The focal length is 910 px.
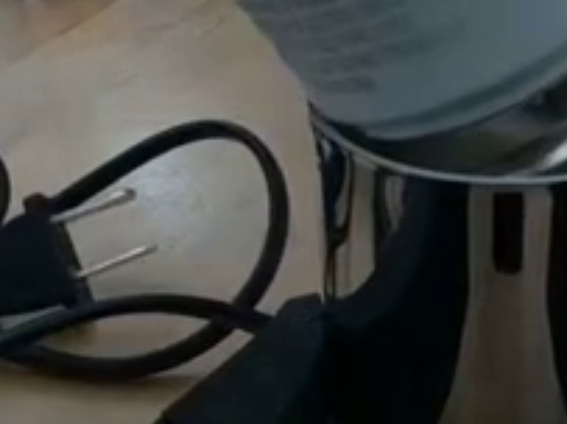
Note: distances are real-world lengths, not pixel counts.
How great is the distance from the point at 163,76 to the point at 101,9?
9.9 centimetres

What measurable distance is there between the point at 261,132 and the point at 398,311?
192mm

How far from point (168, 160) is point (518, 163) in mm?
197

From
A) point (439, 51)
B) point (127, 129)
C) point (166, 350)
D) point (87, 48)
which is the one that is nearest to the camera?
point (439, 51)

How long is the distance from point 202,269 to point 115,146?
2.99 inches

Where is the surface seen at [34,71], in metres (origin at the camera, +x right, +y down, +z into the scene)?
(-0.090, -0.052, 0.350)

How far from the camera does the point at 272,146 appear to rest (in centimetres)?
26.8

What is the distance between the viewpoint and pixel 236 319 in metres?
0.185

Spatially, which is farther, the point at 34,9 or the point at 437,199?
the point at 34,9

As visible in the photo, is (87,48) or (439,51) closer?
(439,51)

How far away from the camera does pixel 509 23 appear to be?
75 millimetres

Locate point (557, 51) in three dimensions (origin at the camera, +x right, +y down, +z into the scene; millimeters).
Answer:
(24, -14, 77)

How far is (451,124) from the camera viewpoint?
8.1cm

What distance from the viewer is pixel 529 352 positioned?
0.088m

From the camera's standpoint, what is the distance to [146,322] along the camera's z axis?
0.204 meters

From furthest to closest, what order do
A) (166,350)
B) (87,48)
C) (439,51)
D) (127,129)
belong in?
(87,48)
(127,129)
(166,350)
(439,51)

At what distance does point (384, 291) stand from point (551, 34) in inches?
1.21

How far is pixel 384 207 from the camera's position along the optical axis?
86 millimetres

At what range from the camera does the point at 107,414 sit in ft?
0.590

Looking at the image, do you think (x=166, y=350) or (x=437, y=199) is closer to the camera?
(x=437, y=199)

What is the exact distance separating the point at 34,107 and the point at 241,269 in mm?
134

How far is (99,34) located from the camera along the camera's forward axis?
38.0 cm

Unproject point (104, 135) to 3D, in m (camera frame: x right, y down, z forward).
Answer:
(-0.054, -0.024, 0.290)
